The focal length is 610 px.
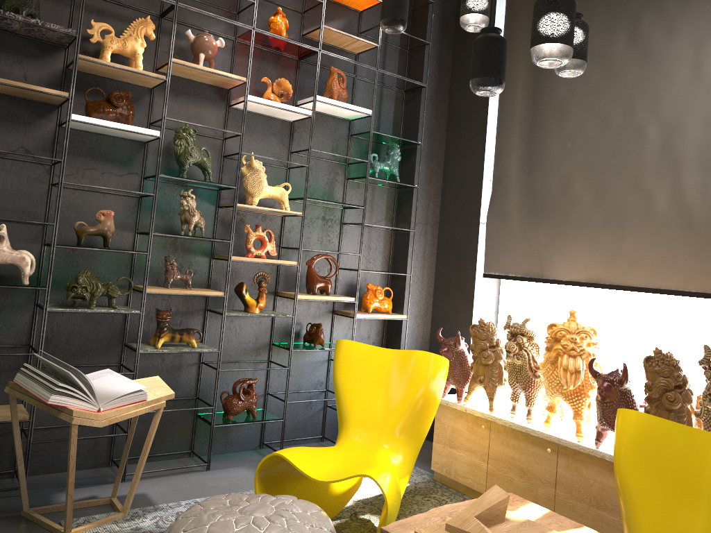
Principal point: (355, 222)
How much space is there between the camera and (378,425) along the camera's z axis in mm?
3205

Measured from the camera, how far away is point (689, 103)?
11.3ft

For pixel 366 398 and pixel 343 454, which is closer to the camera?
pixel 343 454

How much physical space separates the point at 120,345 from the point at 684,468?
2.97m

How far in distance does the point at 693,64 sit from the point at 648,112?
339 mm

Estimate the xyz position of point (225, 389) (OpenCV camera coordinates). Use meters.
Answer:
(-0.86, 1.11, 4.05)

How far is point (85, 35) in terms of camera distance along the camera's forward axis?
3544mm

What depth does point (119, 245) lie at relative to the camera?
12.0 feet

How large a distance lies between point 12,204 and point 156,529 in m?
1.85

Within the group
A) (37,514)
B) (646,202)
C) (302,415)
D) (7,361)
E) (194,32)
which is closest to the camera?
(37,514)

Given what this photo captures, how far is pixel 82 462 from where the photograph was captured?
11.6 ft

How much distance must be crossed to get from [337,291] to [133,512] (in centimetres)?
203

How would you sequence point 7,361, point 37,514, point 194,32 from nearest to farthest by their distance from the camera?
point 37,514 < point 7,361 < point 194,32

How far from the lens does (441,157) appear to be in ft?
16.3

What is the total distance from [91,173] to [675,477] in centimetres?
321

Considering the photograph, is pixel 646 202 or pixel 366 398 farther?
pixel 646 202

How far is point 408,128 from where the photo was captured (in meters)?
4.92

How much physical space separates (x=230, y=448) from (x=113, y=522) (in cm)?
122

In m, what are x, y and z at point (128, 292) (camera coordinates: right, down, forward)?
(-1.31, 0.41, 3.54)

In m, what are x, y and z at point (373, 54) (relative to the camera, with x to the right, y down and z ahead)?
(0.14, -1.31, 4.79)

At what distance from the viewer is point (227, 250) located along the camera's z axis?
4.06 m

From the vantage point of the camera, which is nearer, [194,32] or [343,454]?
[343,454]

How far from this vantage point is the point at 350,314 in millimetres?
4411
